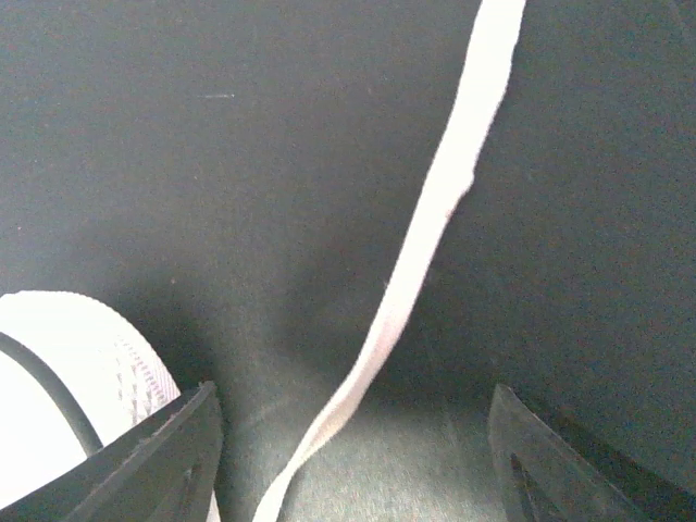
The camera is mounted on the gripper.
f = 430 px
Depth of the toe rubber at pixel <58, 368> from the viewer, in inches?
Roughly 3.8 inches.
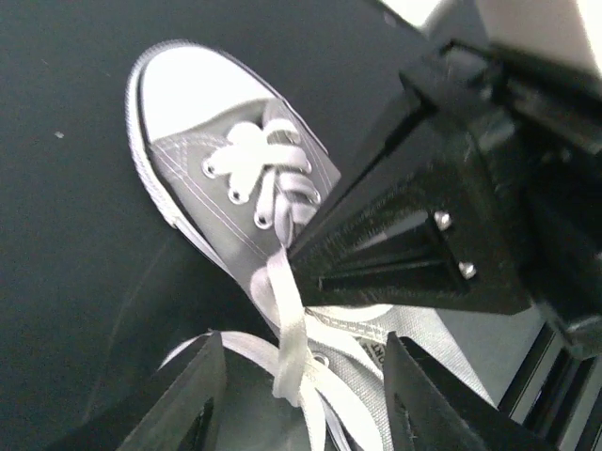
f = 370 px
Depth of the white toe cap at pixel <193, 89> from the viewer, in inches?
Roughly 7.0 inches.
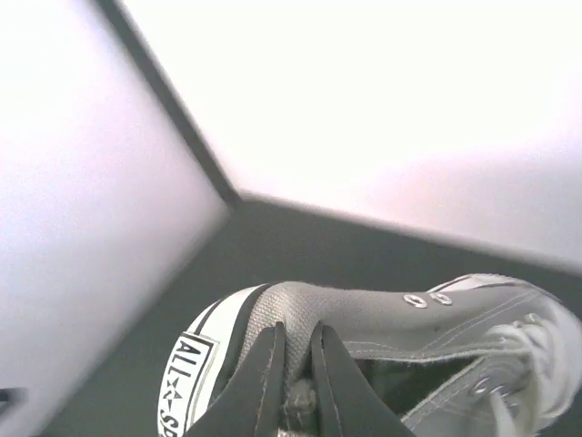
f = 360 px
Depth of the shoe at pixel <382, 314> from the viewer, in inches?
Roughly 4.6 inches.
